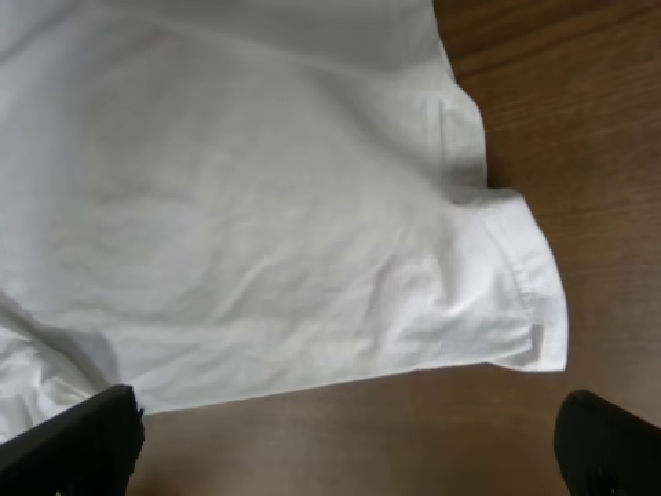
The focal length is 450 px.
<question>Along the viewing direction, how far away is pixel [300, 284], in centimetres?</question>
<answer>27.0</answer>
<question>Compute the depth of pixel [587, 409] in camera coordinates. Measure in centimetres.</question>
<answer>8.2</answer>
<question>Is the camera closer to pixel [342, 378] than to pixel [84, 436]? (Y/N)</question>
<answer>N</answer>
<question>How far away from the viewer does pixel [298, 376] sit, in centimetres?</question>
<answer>29.0</answer>
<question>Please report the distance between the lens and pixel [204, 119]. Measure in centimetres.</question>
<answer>27.3</answer>
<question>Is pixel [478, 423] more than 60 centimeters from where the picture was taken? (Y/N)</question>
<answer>N</answer>
